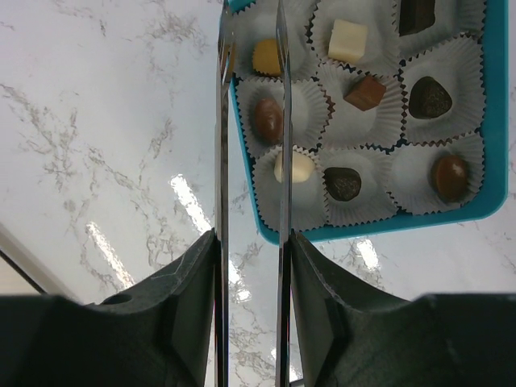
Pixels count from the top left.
If the image were mistakenly rotated 180 degrees, which side of centre would the teal box at column 492, row 197 land on, right or left?
Answer: left
If the teal box at column 492, row 197 must end up exactly halfway across the photo, which way does it travel, left or right?
Answer: left
